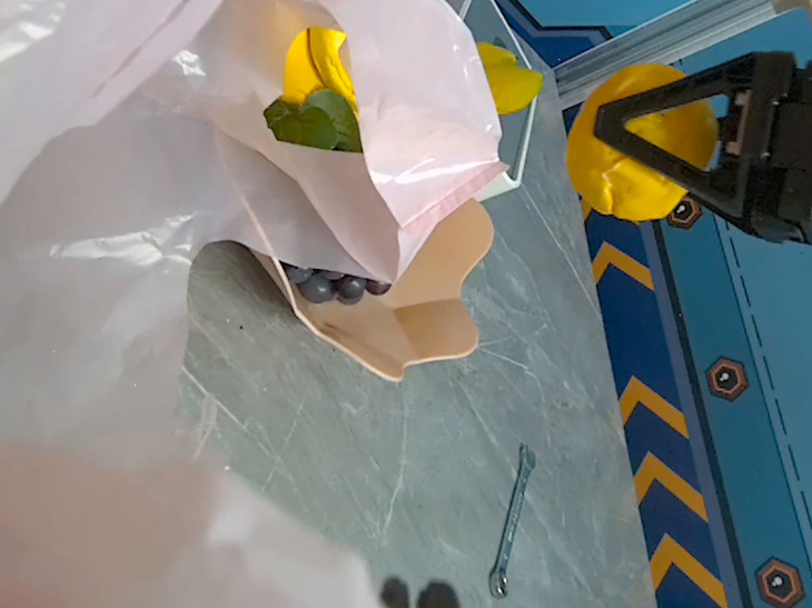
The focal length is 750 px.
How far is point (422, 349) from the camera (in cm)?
45.5
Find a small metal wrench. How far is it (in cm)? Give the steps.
Position in the image: (499, 586)
Endpoints: (495, 596), (527, 447)
Size in the image = √((527 − 495)² + (596 − 447)²) = 152 px
Real size ≈ 11.6 cm
Distance = focal length × real size ÷ size in the image = 750 × 11.6 ÷ 152 = 57.2 cm
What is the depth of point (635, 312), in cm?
91.4
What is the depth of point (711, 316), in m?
0.864
